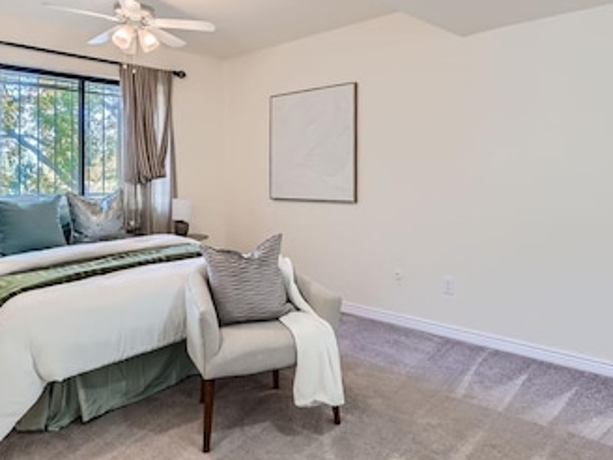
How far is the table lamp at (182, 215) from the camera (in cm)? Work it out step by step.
Edge pixels: (181, 198), (179, 235)
Real size ~ 35.9 cm
Size in the image = sqrt((181 - 179)**2 + (235 - 198)**2) = 37 px
Focal length ~ 490 px
Distance from the camera = focal length * real size / size in the image = 490 * 35.9 / 37 = 475.4 cm
